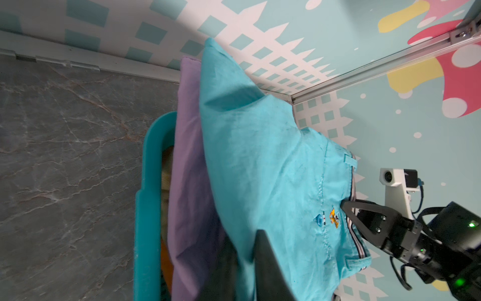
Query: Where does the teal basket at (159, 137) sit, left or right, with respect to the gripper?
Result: left
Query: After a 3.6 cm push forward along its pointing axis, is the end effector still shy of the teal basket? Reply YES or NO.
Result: YES
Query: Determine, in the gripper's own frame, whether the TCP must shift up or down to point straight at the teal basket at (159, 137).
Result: up
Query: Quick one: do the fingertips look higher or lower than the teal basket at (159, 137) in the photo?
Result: lower
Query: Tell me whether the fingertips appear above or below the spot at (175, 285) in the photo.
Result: above
